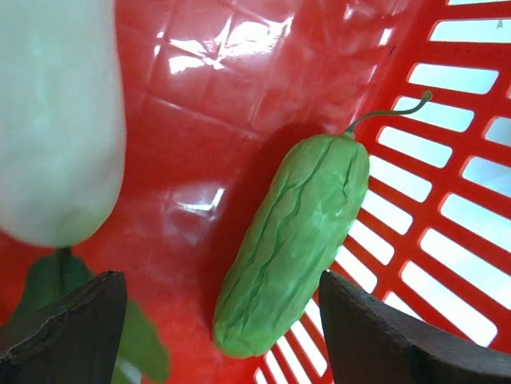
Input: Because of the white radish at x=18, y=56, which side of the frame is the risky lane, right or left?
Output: left
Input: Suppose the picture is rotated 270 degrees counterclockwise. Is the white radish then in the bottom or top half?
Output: top
